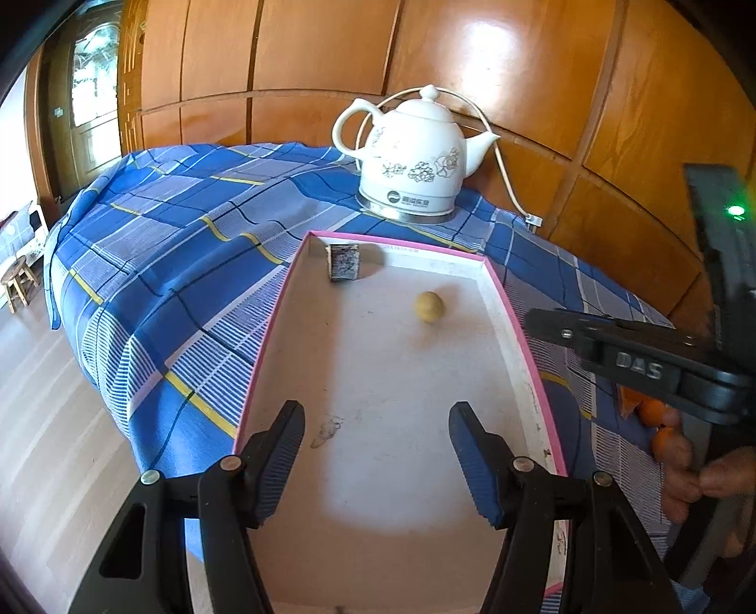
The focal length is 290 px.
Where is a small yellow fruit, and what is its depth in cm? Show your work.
Location: (429, 305)
Endpoints: (420, 293), (437, 319)
Apparent size = sqrt((437 - 420)^2 + (319 - 293)^2) = 31 px
Actual size ≈ 2.7 cm
Depth = focal length * actual size / apparent size = 290 * 2.7 / 31 = 25.3 cm
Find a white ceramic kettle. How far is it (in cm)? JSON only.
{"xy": [416, 156], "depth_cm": 31.6}
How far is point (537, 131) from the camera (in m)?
0.364
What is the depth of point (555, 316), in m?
0.144
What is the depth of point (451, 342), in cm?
23.4
